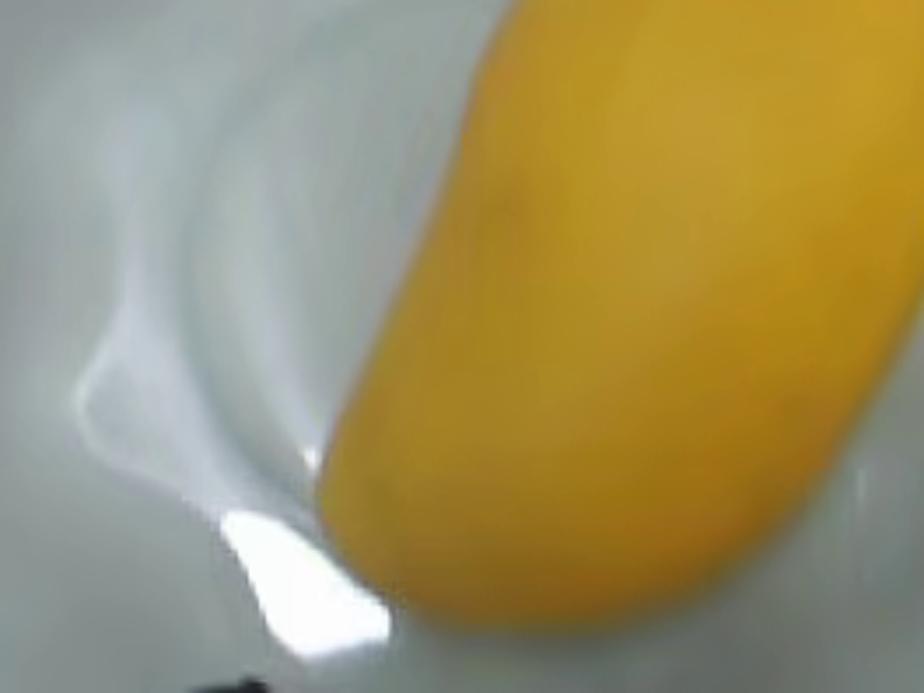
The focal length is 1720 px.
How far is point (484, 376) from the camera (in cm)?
19.4
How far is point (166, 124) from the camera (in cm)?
24.1
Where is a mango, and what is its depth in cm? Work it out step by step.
Pixel: (729, 124)
Endpoints: (455, 154), (907, 334)
Apparent span = sqrt((907 - 455)**2 + (334 - 154)**2) = 487 px
Actual span ~ 5.9 cm
Distance = focal length * actual span / apparent span = 1720 * 5.9 / 487 = 20.8 cm
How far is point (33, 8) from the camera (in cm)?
22.7
